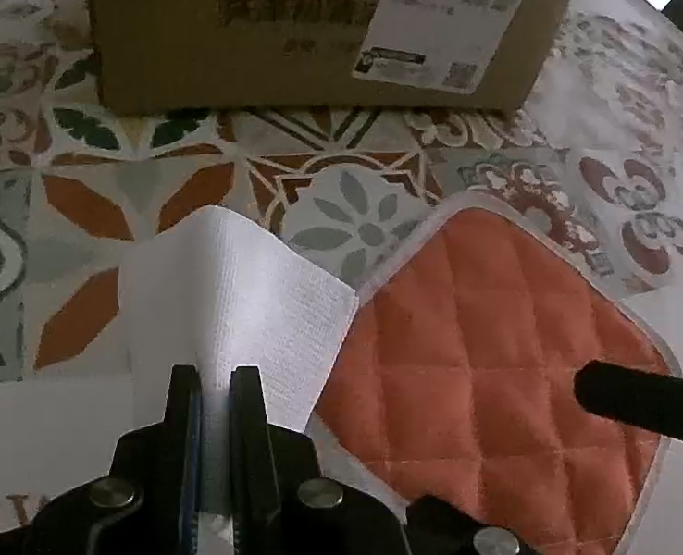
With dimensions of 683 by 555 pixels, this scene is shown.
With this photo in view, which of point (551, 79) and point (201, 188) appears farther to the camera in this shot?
point (551, 79)

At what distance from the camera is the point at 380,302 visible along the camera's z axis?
21.3 cm

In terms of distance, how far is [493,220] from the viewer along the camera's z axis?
25.5 cm

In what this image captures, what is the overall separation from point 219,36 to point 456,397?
0.559ft

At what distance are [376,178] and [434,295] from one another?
0.217ft

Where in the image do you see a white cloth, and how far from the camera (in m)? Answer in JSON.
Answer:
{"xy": [240, 297], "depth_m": 0.133}

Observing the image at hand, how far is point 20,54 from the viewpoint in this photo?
25.6cm

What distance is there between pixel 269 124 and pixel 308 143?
21 mm

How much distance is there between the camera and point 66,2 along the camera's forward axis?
11.61 inches

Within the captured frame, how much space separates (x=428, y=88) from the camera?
27.9cm

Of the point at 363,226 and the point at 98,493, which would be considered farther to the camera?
the point at 363,226

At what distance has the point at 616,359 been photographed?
226mm

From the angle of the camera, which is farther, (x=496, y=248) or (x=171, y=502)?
(x=496, y=248)

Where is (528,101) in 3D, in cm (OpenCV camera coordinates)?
(12.3, -10.7, 33.7)

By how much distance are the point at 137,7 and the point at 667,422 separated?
24.0 cm

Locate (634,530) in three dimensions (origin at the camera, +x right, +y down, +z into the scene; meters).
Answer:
(0.118, 0.097, 0.185)

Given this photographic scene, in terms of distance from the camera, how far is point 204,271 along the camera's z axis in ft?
0.435

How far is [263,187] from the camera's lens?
9.33 inches
